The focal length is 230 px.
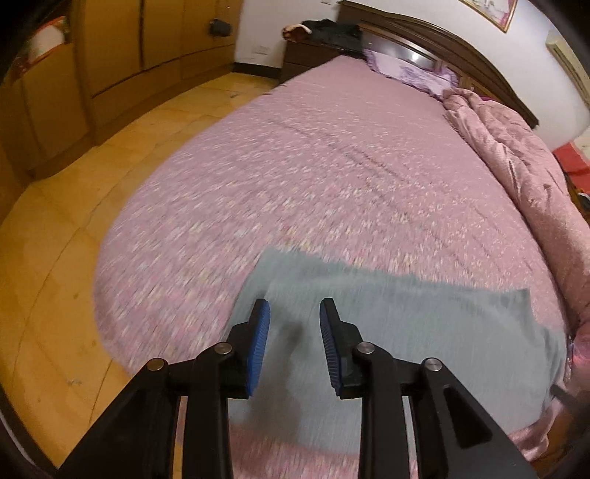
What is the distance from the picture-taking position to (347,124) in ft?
1.239

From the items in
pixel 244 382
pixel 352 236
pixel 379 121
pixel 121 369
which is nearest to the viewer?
pixel 244 382

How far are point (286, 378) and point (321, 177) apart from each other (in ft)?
0.709

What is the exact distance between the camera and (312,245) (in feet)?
0.656

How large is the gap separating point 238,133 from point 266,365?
302 mm

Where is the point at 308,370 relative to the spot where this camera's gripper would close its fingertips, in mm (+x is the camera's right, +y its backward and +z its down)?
(10, -14, 52)

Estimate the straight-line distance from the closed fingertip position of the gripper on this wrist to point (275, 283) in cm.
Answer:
4.3

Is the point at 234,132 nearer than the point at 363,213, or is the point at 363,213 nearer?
the point at 363,213

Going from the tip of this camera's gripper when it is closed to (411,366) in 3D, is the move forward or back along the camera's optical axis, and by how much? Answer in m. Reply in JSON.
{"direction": "back", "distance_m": 0.061}

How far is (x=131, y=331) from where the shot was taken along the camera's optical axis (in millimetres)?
140

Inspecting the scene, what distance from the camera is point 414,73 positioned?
104.7cm

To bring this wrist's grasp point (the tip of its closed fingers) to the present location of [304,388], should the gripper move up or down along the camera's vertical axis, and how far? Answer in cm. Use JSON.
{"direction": "down", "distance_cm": 6.5}

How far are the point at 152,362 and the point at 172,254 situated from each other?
0.415 ft

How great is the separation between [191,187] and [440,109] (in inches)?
50.81

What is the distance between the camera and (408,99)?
2.364ft

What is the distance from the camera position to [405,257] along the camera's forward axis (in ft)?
0.696

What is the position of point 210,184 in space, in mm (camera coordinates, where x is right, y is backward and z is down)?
(-91, -226, -68)

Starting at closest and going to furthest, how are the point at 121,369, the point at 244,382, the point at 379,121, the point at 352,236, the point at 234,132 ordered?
the point at 244,382 → the point at 121,369 → the point at 352,236 → the point at 234,132 → the point at 379,121

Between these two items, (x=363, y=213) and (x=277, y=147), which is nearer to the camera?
(x=363, y=213)

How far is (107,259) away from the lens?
165mm

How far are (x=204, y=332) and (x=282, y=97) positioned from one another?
1.559 ft

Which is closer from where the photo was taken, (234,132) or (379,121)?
(234,132)

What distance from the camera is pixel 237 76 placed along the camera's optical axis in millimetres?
1634

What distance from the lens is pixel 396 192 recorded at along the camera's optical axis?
0.277 metres

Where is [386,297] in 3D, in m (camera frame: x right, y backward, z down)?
(0.078, -0.179, 0.043)

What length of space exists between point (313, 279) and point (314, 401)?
95mm

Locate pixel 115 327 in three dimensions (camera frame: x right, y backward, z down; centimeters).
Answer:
(-15.3, -14.0, 6.8)
